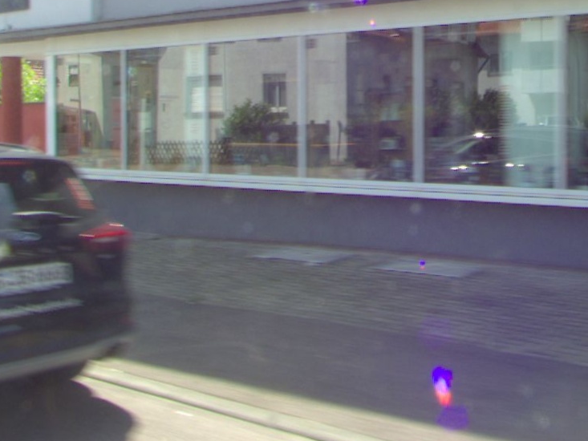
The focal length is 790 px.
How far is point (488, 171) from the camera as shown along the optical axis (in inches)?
324

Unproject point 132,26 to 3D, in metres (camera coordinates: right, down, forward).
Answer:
(-2.17, -2.54, 10.82)

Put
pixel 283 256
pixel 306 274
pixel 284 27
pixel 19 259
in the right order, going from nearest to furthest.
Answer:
1. pixel 19 259
2. pixel 306 274
3. pixel 283 256
4. pixel 284 27

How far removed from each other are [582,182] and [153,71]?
9.66m

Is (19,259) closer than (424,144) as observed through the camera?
Yes

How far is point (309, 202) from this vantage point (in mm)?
9717

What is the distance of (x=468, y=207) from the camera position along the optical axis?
833cm

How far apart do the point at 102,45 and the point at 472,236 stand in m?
6.37

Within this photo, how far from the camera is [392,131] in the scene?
10.5m

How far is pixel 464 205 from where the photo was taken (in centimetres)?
835

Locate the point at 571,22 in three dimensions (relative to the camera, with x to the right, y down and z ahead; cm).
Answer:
(273, -186, 737)

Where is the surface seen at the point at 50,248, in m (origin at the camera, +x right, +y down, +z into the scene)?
(-1.24, 0.13, 4.29)

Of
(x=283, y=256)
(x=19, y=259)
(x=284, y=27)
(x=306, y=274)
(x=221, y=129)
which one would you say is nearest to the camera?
(x=19, y=259)

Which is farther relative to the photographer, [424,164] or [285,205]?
[285,205]

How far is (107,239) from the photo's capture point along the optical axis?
4552 millimetres

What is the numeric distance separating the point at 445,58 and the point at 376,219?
86.4 inches

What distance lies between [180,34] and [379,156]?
10.1 feet

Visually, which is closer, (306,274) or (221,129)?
(306,274)

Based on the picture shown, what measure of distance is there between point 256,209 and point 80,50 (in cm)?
397

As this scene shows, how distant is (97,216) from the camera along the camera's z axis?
4.60 m

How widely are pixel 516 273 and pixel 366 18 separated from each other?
3.24 meters

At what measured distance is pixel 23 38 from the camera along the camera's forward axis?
1256cm

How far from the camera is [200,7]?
34.8 feet
